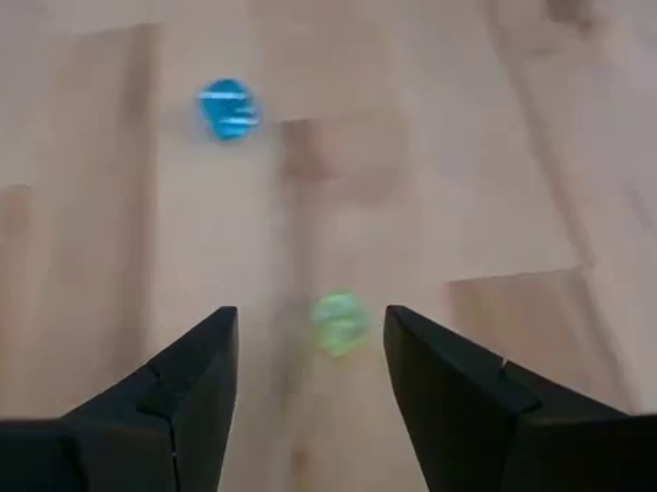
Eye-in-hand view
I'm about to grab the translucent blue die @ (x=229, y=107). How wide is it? 0.016 meters
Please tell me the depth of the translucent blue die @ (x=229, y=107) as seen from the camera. 0.140 meters
